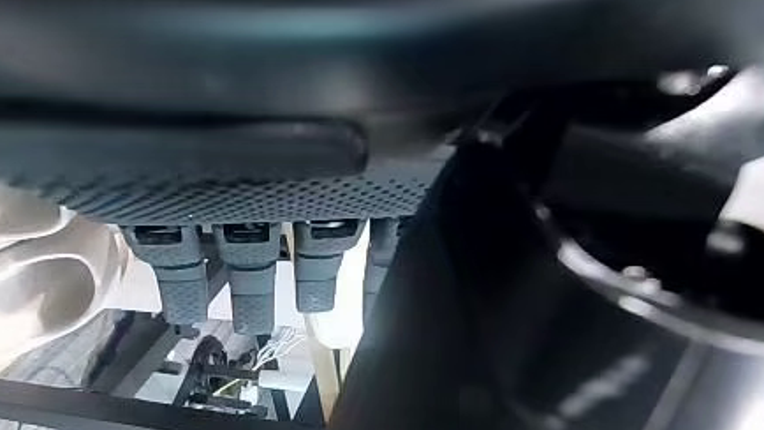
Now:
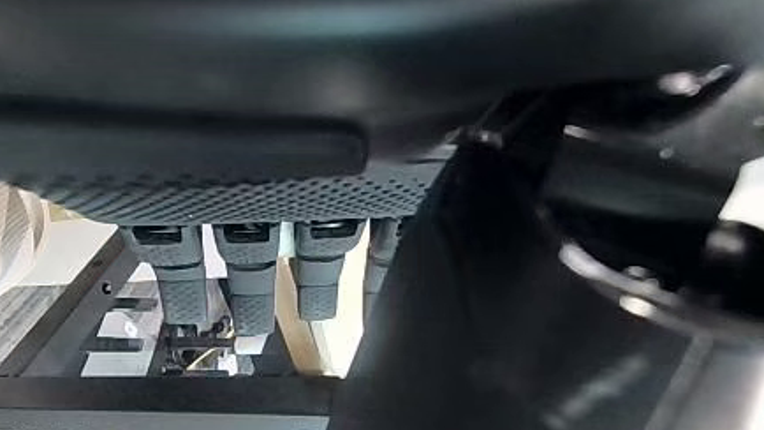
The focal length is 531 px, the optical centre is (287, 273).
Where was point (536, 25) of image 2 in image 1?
on the gripper
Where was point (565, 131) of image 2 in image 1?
on the gripper
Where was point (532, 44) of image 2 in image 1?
on the gripper
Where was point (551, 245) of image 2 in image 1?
on the gripper
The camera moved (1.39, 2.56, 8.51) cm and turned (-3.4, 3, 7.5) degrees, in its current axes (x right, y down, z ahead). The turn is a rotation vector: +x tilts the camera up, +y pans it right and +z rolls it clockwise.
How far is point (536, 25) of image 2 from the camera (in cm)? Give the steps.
Match in image 1: it moves with the camera, so can't triangulate
Estimated depth ≈ 4.8 cm
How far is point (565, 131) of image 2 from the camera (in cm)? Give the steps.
Match in image 1: it moves with the camera, so can't triangulate
Estimated depth ≈ 5.0 cm
